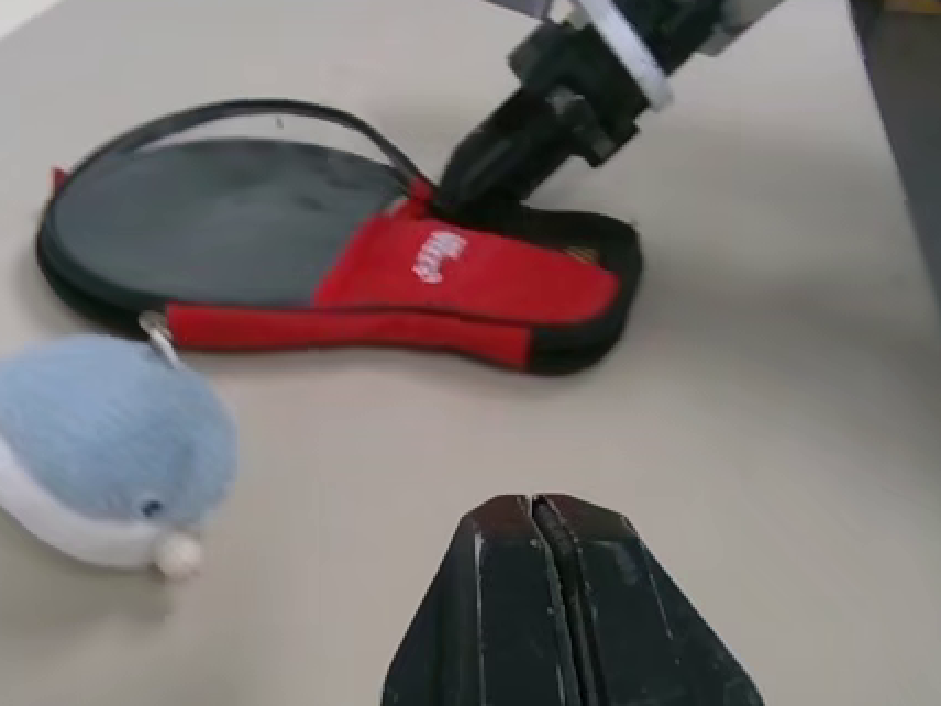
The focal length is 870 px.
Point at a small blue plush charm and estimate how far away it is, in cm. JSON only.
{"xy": [100, 440], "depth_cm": 22.7}
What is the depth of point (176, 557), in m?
0.250
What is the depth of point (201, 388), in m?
0.252
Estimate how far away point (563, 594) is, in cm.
7.1
